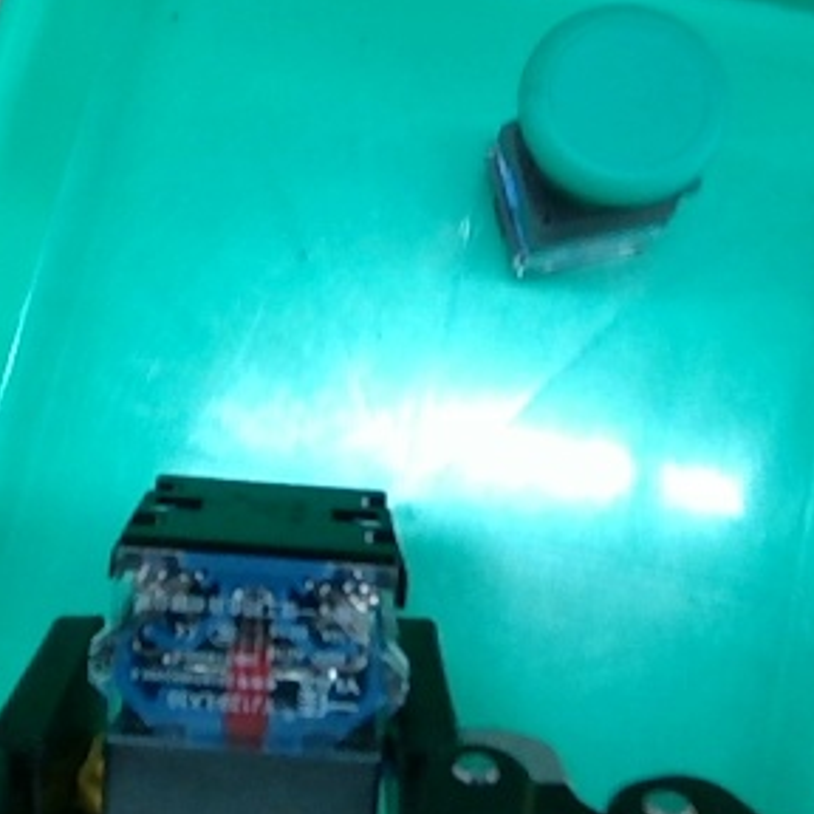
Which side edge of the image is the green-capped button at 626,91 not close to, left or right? left
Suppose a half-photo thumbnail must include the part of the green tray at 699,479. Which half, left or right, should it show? right
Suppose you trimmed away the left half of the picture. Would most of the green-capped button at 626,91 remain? yes
